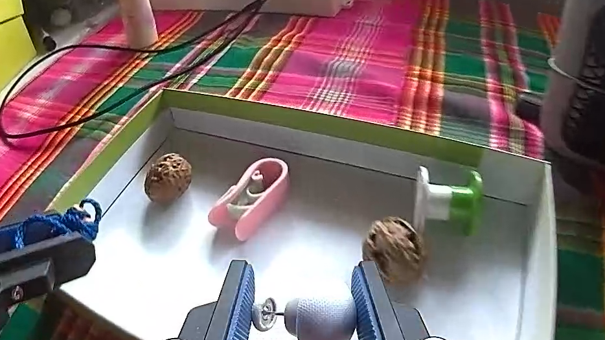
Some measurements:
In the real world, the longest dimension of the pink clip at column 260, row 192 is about 0.046 m.
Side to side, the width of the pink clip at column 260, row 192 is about 0.024 m.
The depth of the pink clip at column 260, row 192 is 0.217 m.
